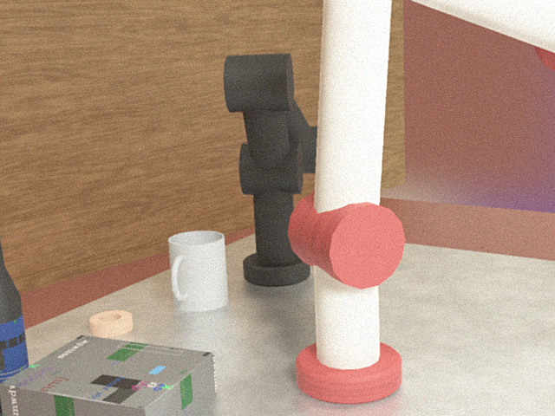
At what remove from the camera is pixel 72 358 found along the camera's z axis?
1054 mm

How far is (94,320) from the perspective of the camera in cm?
129.9

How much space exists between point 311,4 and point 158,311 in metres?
4.42

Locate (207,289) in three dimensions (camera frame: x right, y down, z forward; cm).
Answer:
(-11.3, 13.1, 136.5)

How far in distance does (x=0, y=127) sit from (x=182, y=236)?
9.741ft

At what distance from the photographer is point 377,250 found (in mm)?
1001

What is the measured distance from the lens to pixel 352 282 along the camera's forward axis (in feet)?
3.26

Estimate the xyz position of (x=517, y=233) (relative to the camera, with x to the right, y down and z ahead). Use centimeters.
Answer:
(140.7, 15.0, 496.7)

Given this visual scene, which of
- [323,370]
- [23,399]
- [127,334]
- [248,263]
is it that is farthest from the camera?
[248,263]

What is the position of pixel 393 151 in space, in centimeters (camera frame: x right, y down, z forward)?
(86.6, -42.5, 633.6)

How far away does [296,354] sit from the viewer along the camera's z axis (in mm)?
1184

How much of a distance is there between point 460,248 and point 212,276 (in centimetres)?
354.5

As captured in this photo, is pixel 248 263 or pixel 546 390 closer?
pixel 546 390

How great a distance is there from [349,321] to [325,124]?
0.24 metres

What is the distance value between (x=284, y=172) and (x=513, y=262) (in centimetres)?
46.4

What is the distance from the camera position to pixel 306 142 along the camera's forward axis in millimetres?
1555

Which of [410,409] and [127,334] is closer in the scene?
[410,409]

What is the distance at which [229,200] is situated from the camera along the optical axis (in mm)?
5232

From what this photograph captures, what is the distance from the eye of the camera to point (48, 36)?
4.22 m

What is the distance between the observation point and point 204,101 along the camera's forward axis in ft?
16.36

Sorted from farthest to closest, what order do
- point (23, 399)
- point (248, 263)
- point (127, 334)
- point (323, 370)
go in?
point (248, 263) → point (127, 334) → point (323, 370) → point (23, 399)

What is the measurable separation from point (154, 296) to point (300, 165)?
0.34 meters
